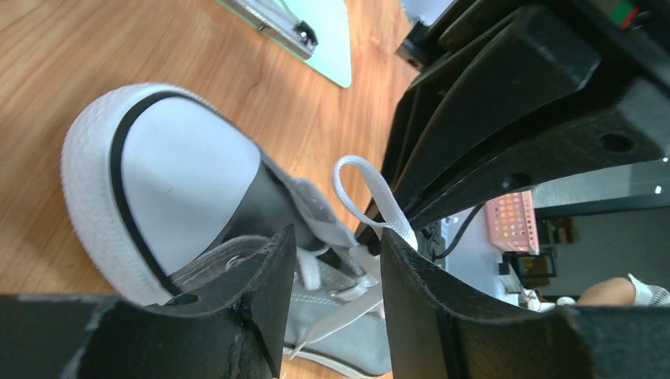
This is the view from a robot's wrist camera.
Relative to the camera, the shoe seen at <180, 195> sits at a depth of 122 mm.
To reach the shoe seen at <180, 195>, the hand has to go left.
